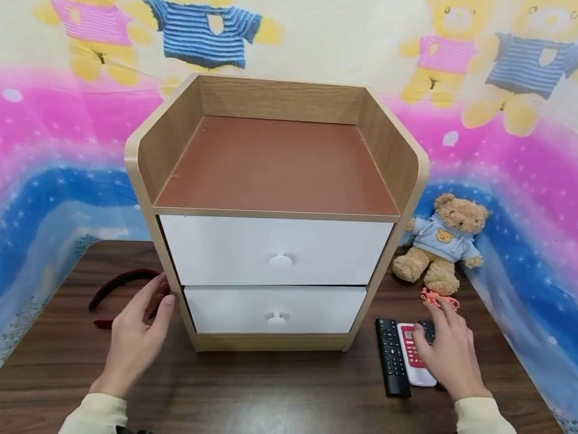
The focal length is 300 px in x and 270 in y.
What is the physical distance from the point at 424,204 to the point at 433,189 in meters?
0.056

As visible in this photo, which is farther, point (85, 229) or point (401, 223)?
point (85, 229)

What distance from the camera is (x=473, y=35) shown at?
21.79 inches

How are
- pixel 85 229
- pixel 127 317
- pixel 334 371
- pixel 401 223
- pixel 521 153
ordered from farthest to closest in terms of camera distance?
pixel 85 229
pixel 521 153
pixel 334 371
pixel 127 317
pixel 401 223

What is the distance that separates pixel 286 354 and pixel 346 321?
174 mm

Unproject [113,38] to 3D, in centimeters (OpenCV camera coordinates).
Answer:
(-30.5, -34.5, 54.2)

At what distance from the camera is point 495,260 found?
0.714 meters

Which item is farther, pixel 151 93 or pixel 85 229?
pixel 85 229

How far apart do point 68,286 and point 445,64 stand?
948 millimetres

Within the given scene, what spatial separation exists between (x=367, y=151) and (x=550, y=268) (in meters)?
0.429

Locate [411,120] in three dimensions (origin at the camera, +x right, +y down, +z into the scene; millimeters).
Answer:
(267, -234, 648)

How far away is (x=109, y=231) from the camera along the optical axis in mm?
776

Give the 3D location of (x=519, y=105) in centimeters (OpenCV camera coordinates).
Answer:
(49.1, -26.3, 62.0)

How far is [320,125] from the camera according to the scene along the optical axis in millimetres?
566

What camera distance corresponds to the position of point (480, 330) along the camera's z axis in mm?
672

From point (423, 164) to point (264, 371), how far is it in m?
0.504

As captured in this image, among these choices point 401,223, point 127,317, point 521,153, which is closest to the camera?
point 401,223

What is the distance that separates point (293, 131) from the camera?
54.2 centimetres

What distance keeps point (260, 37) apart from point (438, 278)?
2.273 ft

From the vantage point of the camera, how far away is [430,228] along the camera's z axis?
2.578 feet

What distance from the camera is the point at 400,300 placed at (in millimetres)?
732

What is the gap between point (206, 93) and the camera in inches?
20.58

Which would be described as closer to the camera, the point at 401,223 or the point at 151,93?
the point at 401,223
